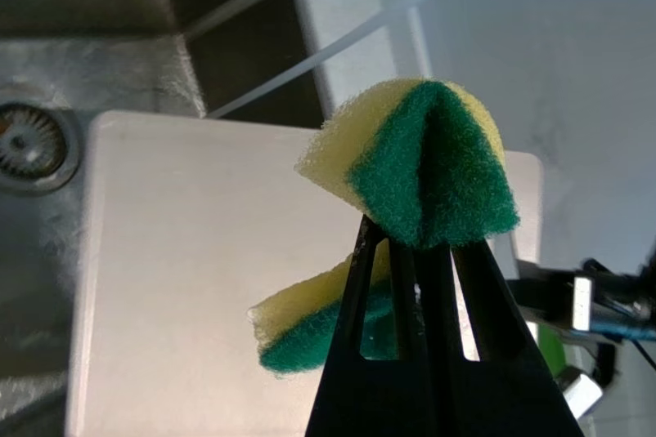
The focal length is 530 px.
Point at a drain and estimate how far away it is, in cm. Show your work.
Position in the image: (19, 131)
Edge pixels: (20, 86), (20, 192)
Size in the image = 192 - 86 = 106 px
Actual size ~ 11.7 cm
Distance from the camera = focal length * actual size / size in the image = 530 * 11.7 / 106 = 58.5 cm
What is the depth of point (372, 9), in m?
0.76
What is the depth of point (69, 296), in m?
0.59
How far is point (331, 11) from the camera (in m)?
0.68
